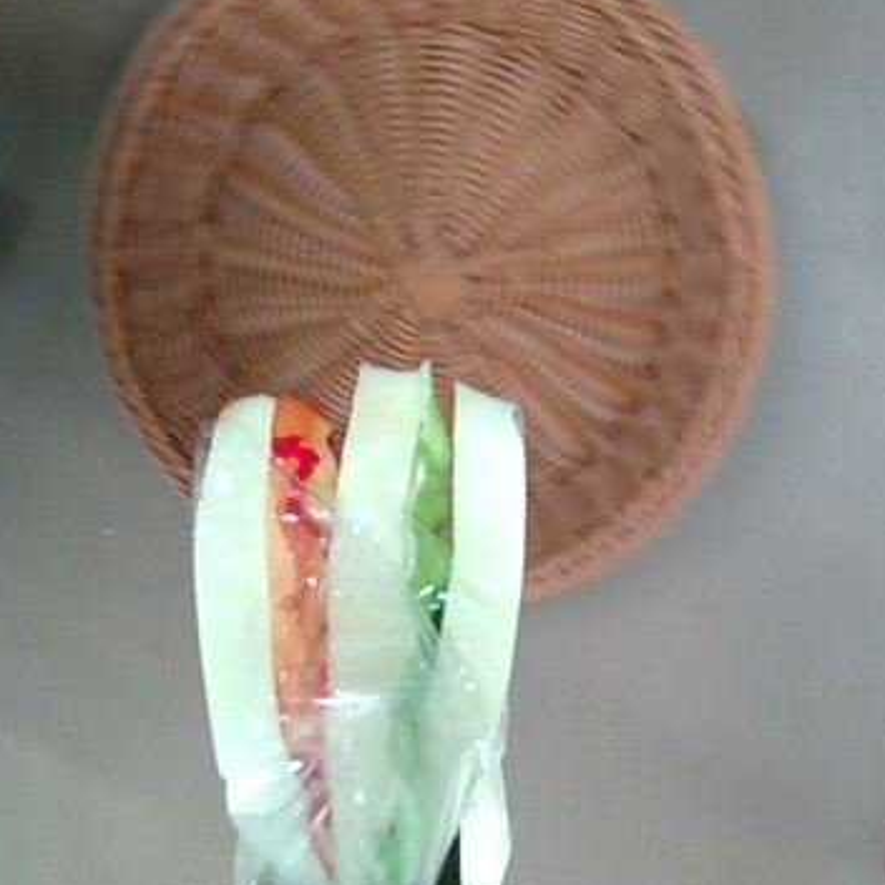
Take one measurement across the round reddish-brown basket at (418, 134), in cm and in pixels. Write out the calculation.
Physical size ~ 28.6 cm
Edge pixels: (109, 127), (764, 331)
Size in pixels = sqrt((764 - 109)**2 + (331 - 127)**2) = 686 px
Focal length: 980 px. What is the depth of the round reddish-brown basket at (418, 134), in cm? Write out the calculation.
Depth = focal length * physical size / size in pixels = 980 * 28.6 / 686 = 40.9 cm
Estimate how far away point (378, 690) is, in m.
0.135
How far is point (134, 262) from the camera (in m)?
0.436
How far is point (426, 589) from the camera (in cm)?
15.0
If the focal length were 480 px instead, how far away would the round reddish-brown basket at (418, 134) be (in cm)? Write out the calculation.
Depth = focal length * physical size / size in pixels = 480 * 28.6 / 686 = 20.0 cm
